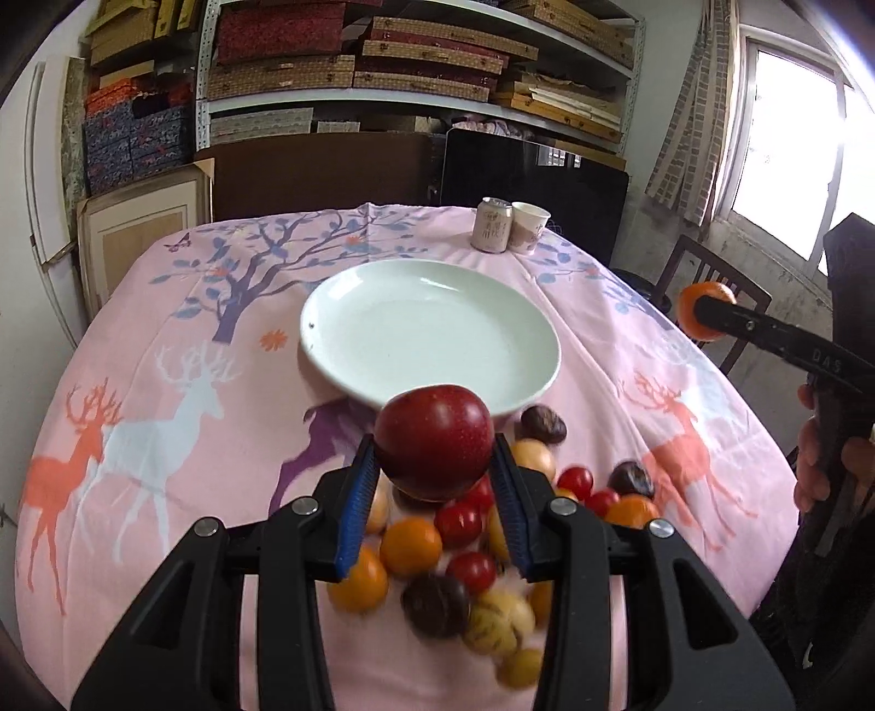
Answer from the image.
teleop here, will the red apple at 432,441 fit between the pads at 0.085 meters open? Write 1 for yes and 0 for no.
1
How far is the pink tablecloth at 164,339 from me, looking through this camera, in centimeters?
Roughly 28.7 centimeters.
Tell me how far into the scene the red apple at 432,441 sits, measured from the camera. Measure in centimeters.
Roughly 9.9 centimeters from the viewpoint.
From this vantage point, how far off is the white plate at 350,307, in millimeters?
Approximately 363 millimeters.
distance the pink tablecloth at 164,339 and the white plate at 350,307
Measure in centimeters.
Approximately 22.4 centimeters.
